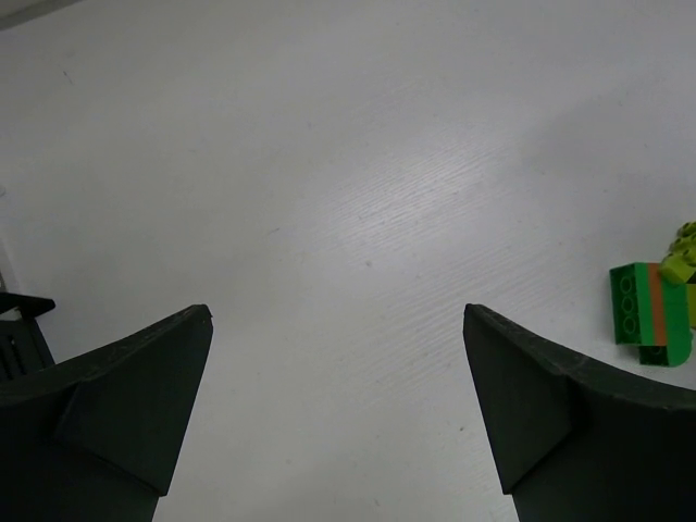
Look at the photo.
sideways move needed to align with the green-and-orange brick at column 650, row 310? Tell me briefly. Estimate: 23.5 cm right.
how far till the fingertips are even with the green-and-orange brick at column 650, row 310
Answer in a sentence. I'd say 9.4 cm.
